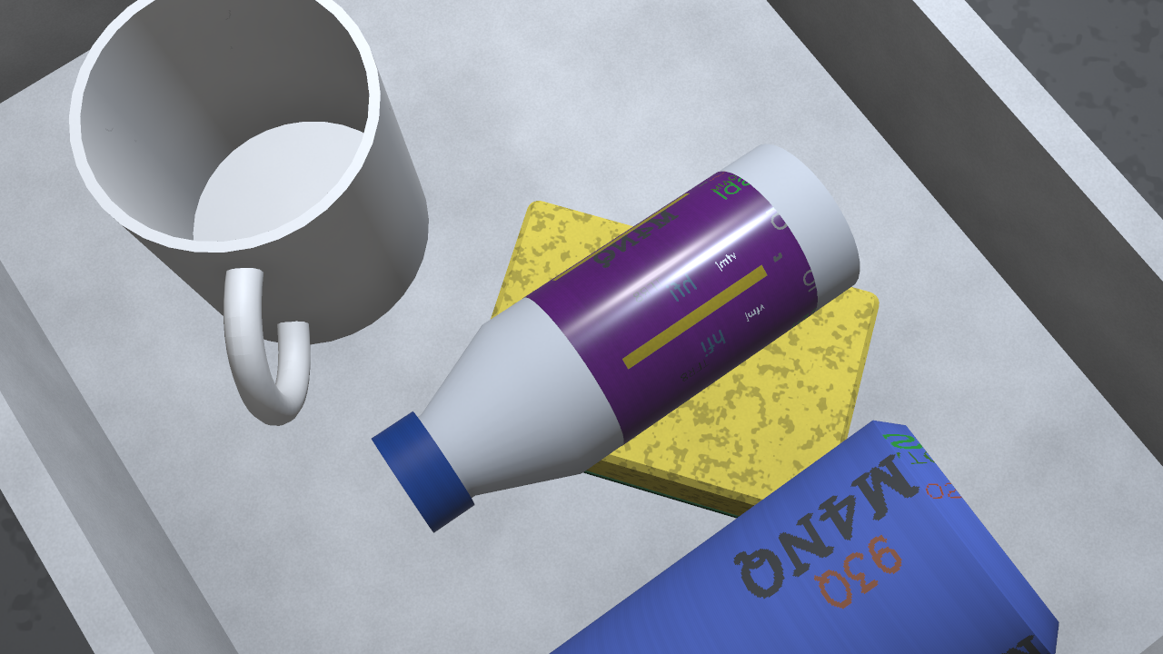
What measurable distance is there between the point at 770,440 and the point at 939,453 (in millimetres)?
74

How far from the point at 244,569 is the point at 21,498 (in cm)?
8.3

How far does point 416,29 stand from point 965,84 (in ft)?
0.635

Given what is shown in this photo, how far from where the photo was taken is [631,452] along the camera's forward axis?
33.9 cm

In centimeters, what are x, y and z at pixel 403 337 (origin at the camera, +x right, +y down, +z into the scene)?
(-6.0, 0.4, 39.1)

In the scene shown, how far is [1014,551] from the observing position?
370 mm

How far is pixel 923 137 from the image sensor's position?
1.261 feet

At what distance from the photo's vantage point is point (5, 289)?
1.256 feet

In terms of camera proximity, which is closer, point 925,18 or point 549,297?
point 549,297

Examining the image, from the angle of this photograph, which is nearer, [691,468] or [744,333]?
[744,333]

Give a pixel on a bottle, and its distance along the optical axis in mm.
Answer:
(627, 335), 296 mm

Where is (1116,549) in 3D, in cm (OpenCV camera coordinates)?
(17.0, 7.1, 37.0)

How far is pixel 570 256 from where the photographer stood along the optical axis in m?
0.355

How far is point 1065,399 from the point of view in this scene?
0.383 metres

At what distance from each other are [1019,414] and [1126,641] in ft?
0.251

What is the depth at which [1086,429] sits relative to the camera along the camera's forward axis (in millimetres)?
380

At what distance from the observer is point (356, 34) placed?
0.316 m

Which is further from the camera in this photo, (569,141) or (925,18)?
(569,141)
